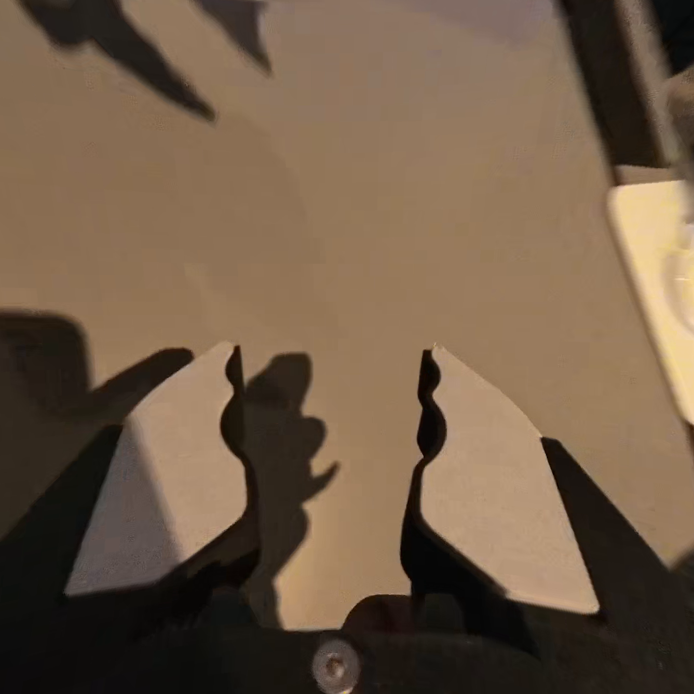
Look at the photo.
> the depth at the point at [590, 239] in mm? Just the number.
367
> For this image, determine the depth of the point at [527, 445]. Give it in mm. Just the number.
90
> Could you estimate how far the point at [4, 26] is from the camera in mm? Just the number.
191
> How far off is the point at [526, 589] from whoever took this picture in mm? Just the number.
62
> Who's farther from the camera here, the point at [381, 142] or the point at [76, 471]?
point at [381, 142]
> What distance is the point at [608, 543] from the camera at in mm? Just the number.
70
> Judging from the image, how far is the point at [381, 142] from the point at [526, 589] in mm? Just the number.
275
